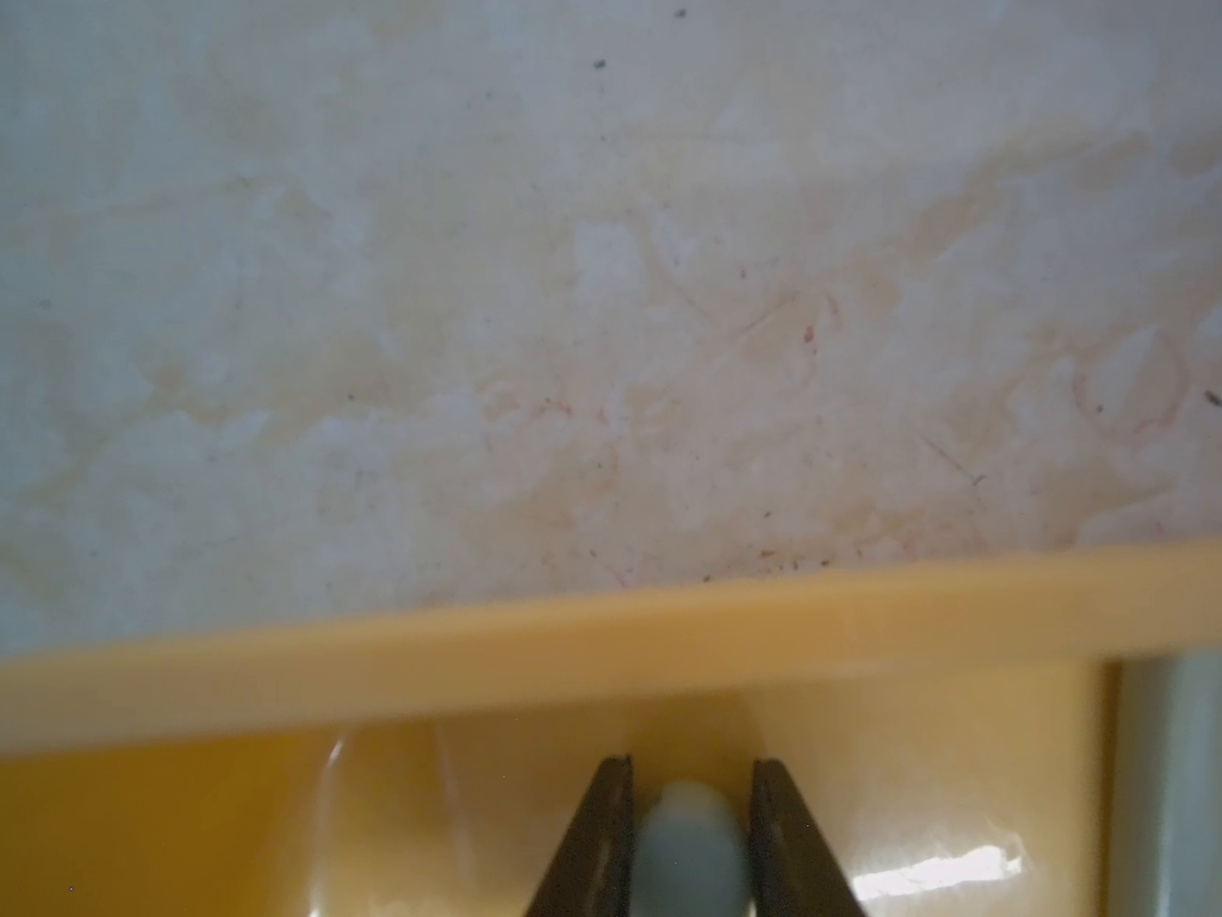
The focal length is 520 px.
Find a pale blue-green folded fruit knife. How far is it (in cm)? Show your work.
Position in the image: (692, 857)
Opposite edges: (635, 849), (745, 849)
Apparent size = 745 - 635 = 110 px
Real size ≈ 1.7 cm
Depth = focal length · real size / apparent size = 520 · 1.7 / 110 = 8.0 cm
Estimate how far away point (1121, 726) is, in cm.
8.3
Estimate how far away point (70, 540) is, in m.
0.093
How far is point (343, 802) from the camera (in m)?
0.089
